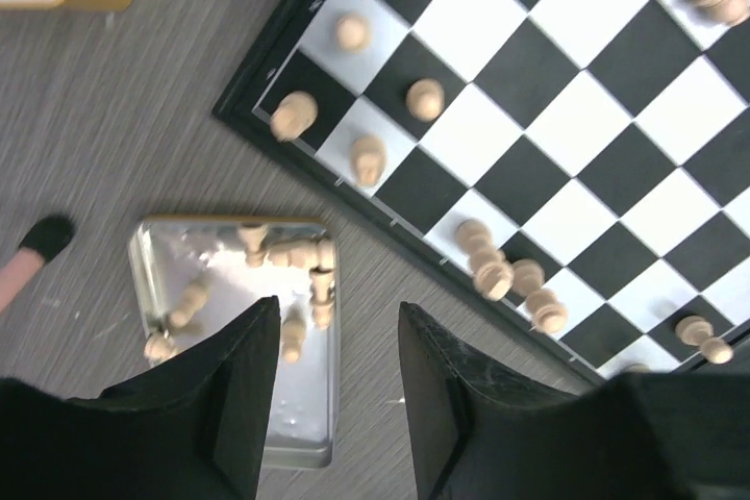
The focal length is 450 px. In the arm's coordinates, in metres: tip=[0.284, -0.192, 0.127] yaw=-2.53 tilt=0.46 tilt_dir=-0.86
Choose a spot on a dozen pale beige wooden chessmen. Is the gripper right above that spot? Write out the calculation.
Dozen pale beige wooden chessmen: at (693, 328)
Where the gripper would land: (346, 213)
Gap right in the image ≈ 0.195 m
Gap up in the image ≈ -0.063 m
Image right, in the arm's axes = (cos(yaw), sin(yaw)) = (cos(-2.53), sin(-2.53)) = (-0.819, -0.574)
Image up, in the arm's axes = (-sin(yaw), cos(yaw)) = (0.574, -0.819)
Move = gap right × image right + gap up × image up = 0.195 × (-0.819, -0.574) + (-0.063) × (0.574, -0.819) = (-0.196, -0.060) m
Target = tip + move = (0.284, -0.192) + (-0.196, -0.060) = (0.088, -0.252) m
Distance to move = √((-0.196)² + (-0.060)²) = 0.205 m
Lined up (within 0.02 m)? 0.205 ≥ 0.02, so no
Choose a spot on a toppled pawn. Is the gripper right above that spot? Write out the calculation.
Toppled pawn: at (294, 117)
Where the gripper would land: (346, 213)
Gap right in the image ≈ -0.021 m
Gap up in the image ≈ 0.052 m
Image right, in the arm's axes = (cos(yaw), sin(yaw)) = (cos(-2.53), sin(-2.53)) = (-0.819, -0.574)
Image up, in the arm's axes = (-sin(yaw), cos(yaw)) = (0.574, -0.819)
Move = gap right × image right + gap up × image up = -0.021 × (-0.819, -0.574) + 0.052 × (0.574, -0.819) = (0.047, -0.031) m
Target = tip + move = (0.284, -0.192) + (0.047, -0.031) = (0.331, -0.223) m
Distance to move = √(0.047² + (-0.031)²) = 0.056 m
Lined up (within 0.02 m)? 0.056 ≥ 0.02, so no
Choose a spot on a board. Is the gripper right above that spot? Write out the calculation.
Board: at (603, 145)
Where the gripper would land: (346, 213)
Gap right in the image ≈ 0.123 m
Gap up in the image ≈ 0.037 m
Image right, in the arm's axes = (cos(yaw), sin(yaw)) = (cos(-2.53), sin(-2.53)) = (-0.819, -0.574)
Image up, in the arm's axes = (-sin(yaw), cos(yaw)) = (0.574, -0.819)
Move = gap right × image right + gap up × image up = 0.123 × (-0.819, -0.574) + 0.037 × (0.574, -0.819) = (-0.079, -0.101) m
Target = tip + move = (0.284, -0.192) + (-0.079, -0.101) = (0.205, -0.293) m
Distance to move = √((-0.079)² + (-0.101)²) = 0.128 m
Lined up (within 0.02 m)? 0.128 ≥ 0.02, so no
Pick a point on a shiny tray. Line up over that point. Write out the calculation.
Shiny tray: at (186, 249)
Where the gripper would land: (346, 213)
Gap right in the image ≈ -0.096 m
Gap up in the image ≈ -0.032 m
Image right, in the arm's axes = (cos(yaw), sin(yaw)) = (cos(-2.53), sin(-2.53)) = (-0.819, -0.574)
Image up, in the arm's axes = (-sin(yaw), cos(yaw)) = (0.574, -0.819)
Move = gap right × image right + gap up × image up = -0.096 × (-0.819, -0.574) + (-0.032) × (0.574, -0.819) = (0.060, 0.081) m
Target = tip + move = (0.284, -0.192) + (0.060, 0.081) = (0.344, -0.111) m
Distance to move = √(0.060² + 0.081²) = 0.101 m
Already lined up (within 0.02 m)? 0.101 ≥ 0.02, so no
